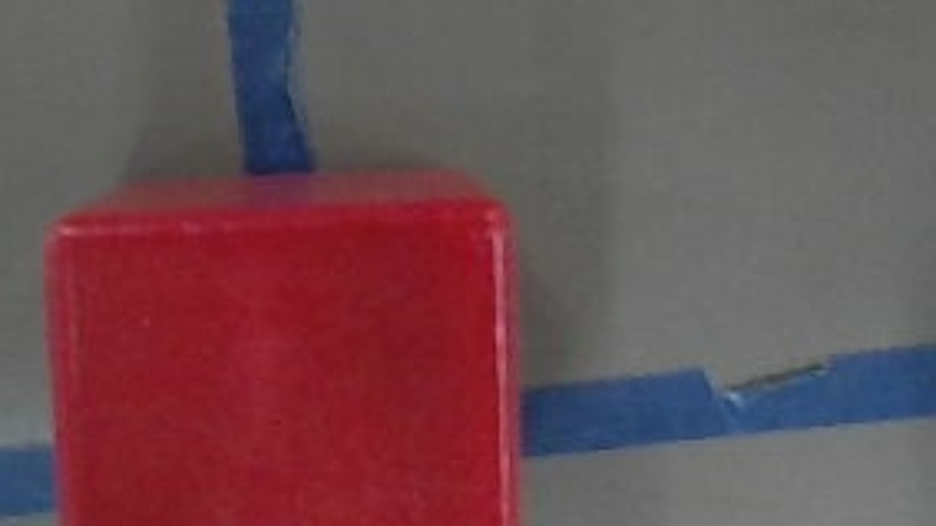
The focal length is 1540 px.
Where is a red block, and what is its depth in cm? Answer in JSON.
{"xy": [279, 352], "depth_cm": 16.2}
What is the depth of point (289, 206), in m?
0.163
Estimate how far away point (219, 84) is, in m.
0.205
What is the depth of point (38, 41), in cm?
20.5
